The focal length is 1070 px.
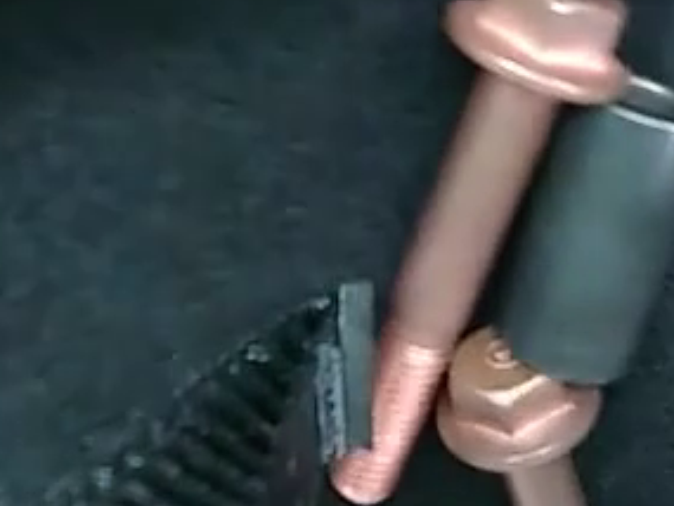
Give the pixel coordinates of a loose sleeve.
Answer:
(601, 244)

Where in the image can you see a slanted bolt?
[478,178]

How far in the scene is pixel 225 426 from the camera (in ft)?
0.34

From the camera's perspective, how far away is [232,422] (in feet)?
0.34

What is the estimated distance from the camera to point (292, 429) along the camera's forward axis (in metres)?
0.11

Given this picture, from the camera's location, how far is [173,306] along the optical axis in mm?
152

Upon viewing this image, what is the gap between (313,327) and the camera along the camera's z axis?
117mm

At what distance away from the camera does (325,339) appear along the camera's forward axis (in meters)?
0.12
